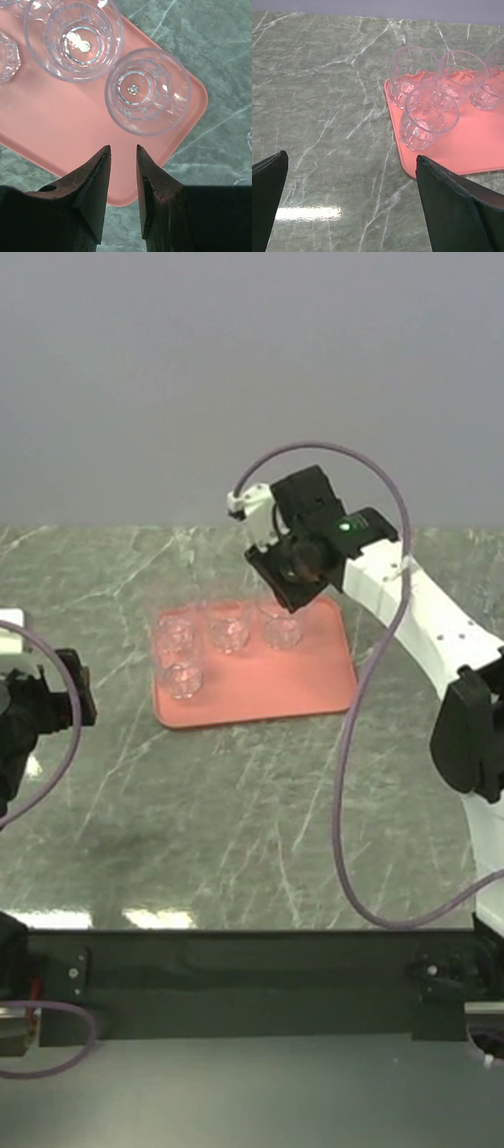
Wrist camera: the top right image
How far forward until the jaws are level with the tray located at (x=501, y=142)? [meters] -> about 0.181 meters
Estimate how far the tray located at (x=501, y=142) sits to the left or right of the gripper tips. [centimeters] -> 27.2 centimeters right
